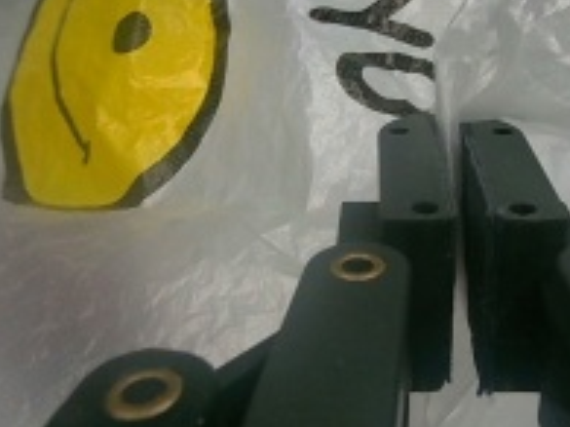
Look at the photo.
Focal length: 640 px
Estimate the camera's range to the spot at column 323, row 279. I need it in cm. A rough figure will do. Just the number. 7
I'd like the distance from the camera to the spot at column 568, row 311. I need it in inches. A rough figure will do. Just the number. 3
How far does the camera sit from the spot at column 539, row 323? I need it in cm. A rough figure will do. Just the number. 8
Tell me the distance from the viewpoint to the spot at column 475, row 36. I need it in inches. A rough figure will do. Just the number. 5
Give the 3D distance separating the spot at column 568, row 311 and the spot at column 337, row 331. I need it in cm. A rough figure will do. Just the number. 3
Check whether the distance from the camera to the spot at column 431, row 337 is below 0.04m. no
